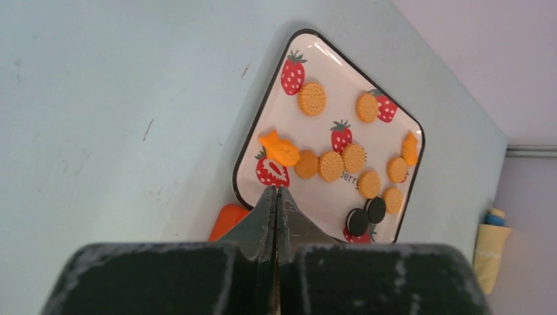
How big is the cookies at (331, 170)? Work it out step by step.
True size ≈ 4.6 cm
Edge pixels: (331, 151), (331, 181)
Size in pixels = 181 - 151 = 30 px
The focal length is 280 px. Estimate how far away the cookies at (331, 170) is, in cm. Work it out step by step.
Distance = focal length * true size / size in pixels = 280 * 4.6 / 30 = 42.9 cm
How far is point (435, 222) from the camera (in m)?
0.615
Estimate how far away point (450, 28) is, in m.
0.505
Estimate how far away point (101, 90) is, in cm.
28.0
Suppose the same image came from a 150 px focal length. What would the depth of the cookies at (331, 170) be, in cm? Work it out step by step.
Distance = focal length * true size / size in pixels = 150 * 4.6 / 30 = 23.0 cm
